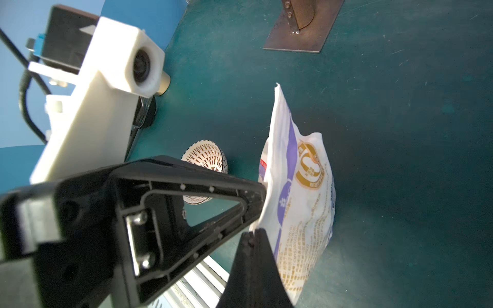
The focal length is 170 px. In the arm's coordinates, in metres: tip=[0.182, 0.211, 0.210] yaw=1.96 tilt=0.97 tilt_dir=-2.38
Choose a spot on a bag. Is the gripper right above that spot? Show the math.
Bag: pixel (295, 171)
Going straight down, the gripper lands at: (272, 242)
Error right in the picture ≈ 0.021 m
Error up in the picture ≈ 0.050 m
Picture right, in the arm's axes = (cos(yaw), sin(yaw)) = (cos(1.96), sin(1.96)) = (-0.379, 0.925)
Picture up, in the arm's axes = (-sin(yaw), cos(yaw)) = (-0.925, -0.379)
Move = error right × picture right + error up × picture up = 0.021 × (-0.379, 0.925) + 0.050 × (-0.925, -0.379) = (-0.054, 0.000) m
New position = tip + move = (0.182, 0.211) + (-0.054, 0.000) = (0.128, 0.211) m
Length of the move = √((-0.054)² + 0.000²) = 0.054 m
Lined up (within 0.02 m)? 0.054 ≥ 0.02, so no
